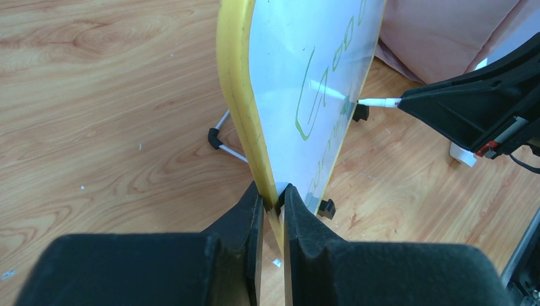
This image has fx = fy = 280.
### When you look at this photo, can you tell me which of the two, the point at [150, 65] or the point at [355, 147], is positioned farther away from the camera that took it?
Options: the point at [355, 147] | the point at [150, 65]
the point at [355, 147]

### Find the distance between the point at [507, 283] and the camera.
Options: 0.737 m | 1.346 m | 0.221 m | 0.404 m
0.404 m

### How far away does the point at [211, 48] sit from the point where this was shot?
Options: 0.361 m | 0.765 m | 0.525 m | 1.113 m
0.361 m

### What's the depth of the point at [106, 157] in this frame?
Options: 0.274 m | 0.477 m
0.274 m

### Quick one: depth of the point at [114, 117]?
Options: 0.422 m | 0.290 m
0.290 m

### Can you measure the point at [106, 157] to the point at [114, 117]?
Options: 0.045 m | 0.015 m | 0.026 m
0.045 m

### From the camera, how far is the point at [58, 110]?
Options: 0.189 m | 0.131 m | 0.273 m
0.273 m

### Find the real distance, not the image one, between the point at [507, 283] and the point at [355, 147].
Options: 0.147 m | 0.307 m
0.307 m

